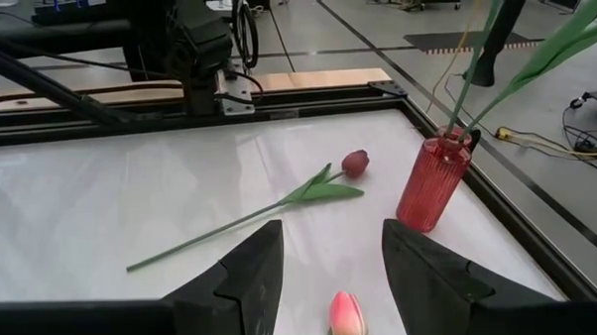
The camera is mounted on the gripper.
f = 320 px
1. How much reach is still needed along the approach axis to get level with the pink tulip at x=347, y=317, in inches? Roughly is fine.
Estimated 5 in.
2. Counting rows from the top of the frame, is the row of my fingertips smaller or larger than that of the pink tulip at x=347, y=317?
The row number is smaller for the fingertips.
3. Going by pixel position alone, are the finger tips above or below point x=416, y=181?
The finger tips appear below point x=416, y=181 in the picture.
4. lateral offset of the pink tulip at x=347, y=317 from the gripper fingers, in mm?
Probably 29 mm right.
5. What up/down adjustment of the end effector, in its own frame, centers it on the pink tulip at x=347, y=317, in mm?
Go 155 mm down.
